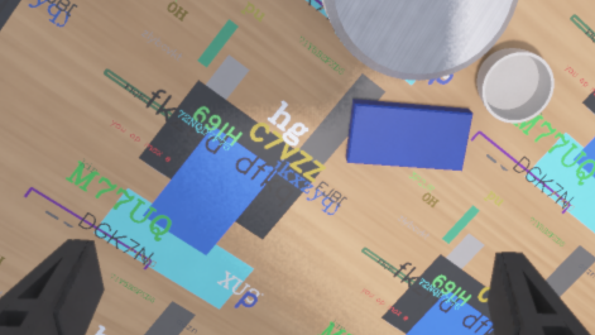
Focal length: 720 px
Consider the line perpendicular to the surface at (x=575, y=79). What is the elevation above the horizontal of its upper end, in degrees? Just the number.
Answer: 90
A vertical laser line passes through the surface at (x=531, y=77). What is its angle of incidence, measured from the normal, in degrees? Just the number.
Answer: 1
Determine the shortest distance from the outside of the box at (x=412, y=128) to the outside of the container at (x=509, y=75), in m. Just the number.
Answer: 0.007
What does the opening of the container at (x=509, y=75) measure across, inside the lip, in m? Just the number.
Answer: 0.032
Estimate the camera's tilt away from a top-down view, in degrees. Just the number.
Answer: 23
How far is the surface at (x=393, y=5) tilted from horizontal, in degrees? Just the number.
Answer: 0
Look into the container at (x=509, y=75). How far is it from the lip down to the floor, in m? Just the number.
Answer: 0.013
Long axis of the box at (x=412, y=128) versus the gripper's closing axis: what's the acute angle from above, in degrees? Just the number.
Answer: 5
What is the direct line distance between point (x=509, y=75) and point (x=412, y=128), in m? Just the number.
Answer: 0.054
